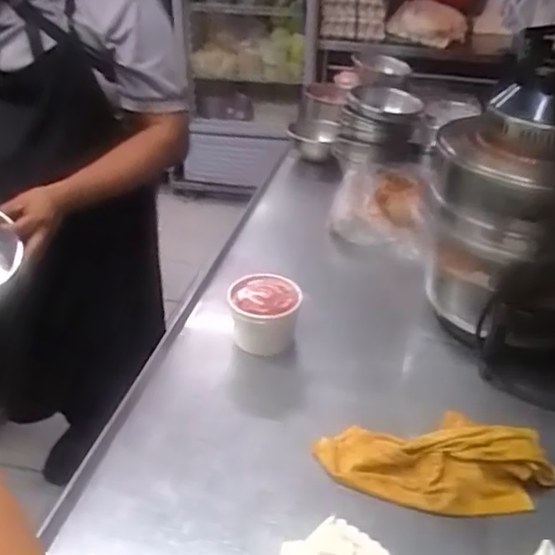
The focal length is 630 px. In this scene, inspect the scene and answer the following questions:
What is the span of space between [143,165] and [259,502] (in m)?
0.757

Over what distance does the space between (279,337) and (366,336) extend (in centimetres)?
24.8

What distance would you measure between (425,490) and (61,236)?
3.152 feet

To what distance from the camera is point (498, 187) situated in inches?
32.88

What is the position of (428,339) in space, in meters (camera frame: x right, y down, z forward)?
(0.241, 0.099, 0.999)

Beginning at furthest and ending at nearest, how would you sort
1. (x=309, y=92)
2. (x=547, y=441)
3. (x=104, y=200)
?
(x=309, y=92) → (x=104, y=200) → (x=547, y=441)

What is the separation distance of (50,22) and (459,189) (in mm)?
797

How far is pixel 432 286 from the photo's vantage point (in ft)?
3.282

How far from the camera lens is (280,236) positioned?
1345 mm

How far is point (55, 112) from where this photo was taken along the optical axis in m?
1.186

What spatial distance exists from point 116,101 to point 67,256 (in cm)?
38.1

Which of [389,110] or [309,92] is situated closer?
[389,110]

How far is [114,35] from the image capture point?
1.124 m

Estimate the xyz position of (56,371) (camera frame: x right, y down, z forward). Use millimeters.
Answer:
(-529, 226, 1531)

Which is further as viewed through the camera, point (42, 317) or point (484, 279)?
point (42, 317)

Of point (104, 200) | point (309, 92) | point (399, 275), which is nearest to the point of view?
point (399, 275)

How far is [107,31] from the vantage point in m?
1.128

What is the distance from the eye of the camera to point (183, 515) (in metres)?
0.703

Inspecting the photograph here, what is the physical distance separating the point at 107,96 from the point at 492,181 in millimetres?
728

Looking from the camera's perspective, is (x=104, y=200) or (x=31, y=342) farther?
(x=31, y=342)

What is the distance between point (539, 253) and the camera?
81.3 cm

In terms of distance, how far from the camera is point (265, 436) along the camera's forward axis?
80.4cm

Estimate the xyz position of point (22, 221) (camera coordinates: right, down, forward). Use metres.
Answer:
(-0.425, -0.094, 1.062)
